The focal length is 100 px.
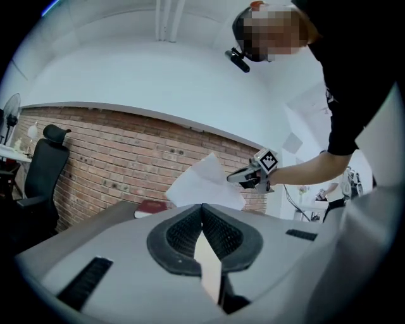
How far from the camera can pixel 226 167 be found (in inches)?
34.67

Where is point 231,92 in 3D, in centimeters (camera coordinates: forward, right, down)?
(91.4, 33.3, -75.6)

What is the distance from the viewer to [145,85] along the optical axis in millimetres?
623

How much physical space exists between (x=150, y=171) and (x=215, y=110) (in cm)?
74.0

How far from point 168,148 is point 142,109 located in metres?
0.362

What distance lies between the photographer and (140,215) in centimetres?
40.9

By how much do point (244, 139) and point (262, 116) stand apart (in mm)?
526

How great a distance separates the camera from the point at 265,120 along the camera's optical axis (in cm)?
102.1

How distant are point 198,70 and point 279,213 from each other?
5.945ft

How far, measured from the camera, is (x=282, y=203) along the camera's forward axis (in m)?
0.812

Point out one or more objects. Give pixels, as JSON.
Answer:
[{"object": "envelope", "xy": [208, 266]}, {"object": "sheet", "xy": [203, 184]}]

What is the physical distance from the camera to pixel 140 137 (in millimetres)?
685

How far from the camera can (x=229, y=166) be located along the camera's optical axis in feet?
2.931

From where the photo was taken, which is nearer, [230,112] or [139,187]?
[139,187]

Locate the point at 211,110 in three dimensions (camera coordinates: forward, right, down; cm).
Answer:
(77.2, 8.2, -41.9)

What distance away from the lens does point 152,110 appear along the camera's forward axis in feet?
2.026

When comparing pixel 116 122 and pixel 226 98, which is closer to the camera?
pixel 116 122

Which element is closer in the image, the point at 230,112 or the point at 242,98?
the point at 230,112
